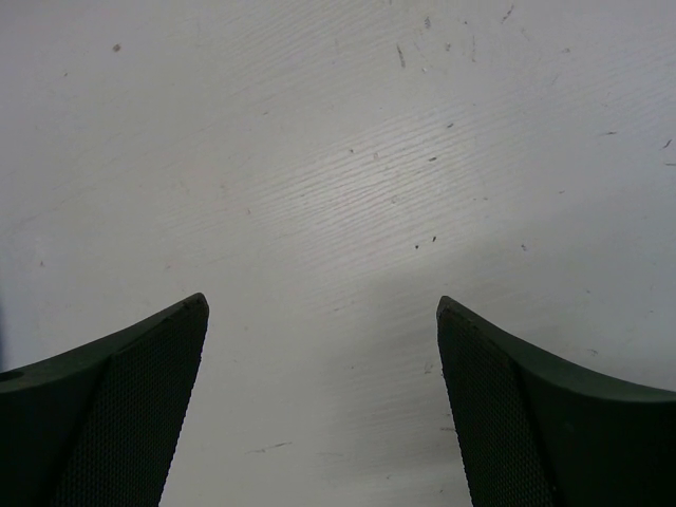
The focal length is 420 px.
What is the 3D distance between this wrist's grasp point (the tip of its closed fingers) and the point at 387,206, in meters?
0.123

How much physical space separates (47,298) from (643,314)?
0.424 m

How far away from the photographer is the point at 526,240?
0.231 meters

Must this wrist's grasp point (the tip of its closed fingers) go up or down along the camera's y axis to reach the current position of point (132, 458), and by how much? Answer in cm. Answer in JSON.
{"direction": "down", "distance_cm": 3.0}

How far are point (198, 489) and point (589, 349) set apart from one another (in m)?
0.274

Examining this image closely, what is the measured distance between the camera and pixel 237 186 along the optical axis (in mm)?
288

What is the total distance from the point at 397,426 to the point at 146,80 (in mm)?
308

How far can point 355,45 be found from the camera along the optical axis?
0.263 metres

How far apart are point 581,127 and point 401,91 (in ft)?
0.338

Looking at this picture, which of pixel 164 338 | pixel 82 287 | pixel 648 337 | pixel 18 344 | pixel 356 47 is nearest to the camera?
pixel 164 338

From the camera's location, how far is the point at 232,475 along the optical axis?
28.6 cm

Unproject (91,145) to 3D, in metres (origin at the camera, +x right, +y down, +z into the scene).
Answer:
(-0.199, -0.092, 0.330)

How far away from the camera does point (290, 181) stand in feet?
0.904

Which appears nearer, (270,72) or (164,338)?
(164,338)

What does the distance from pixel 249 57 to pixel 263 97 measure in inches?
1.25

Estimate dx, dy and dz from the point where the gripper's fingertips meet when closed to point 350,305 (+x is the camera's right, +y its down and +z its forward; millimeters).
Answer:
(14, 12, 112)

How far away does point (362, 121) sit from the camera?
261mm

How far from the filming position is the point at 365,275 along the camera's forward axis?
0.259 metres

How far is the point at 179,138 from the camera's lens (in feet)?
0.998

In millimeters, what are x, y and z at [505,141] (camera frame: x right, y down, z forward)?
(95, -68, 235)

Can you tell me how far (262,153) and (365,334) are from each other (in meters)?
0.140

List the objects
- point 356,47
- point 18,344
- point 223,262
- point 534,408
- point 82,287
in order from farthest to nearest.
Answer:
1. point 18,344
2. point 82,287
3. point 223,262
4. point 356,47
5. point 534,408

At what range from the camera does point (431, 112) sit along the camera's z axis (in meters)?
0.248

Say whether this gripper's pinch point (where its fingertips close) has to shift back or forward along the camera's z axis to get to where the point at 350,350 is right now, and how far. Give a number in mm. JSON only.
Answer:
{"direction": "forward", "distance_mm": 112}

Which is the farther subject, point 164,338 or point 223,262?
point 223,262

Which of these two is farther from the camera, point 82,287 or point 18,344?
point 18,344

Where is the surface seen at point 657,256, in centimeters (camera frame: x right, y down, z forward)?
(16.5, -0.2, 21.1)
